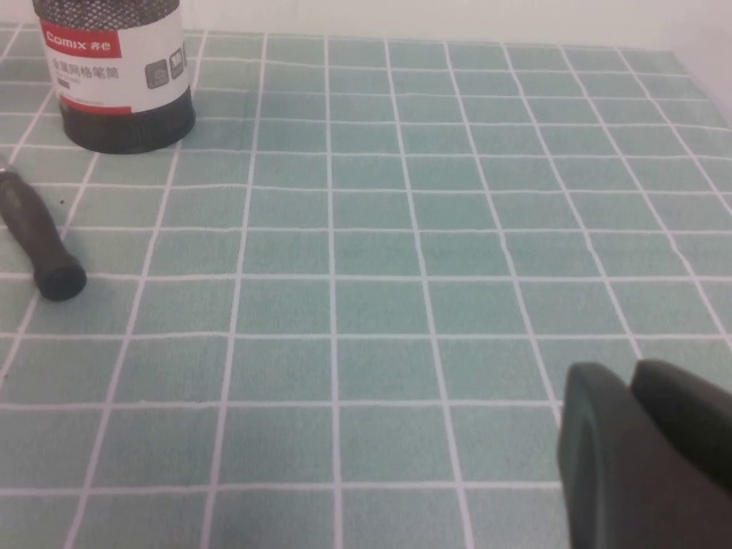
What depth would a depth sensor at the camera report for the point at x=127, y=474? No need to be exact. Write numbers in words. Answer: Twenty-seven centimetres
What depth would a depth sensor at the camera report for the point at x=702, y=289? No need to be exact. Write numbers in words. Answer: Forty-one centimetres
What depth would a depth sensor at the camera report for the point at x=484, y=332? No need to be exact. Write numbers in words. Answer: Thirty-six centimetres
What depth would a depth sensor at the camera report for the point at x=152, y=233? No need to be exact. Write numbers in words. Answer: Thirty-nine centimetres
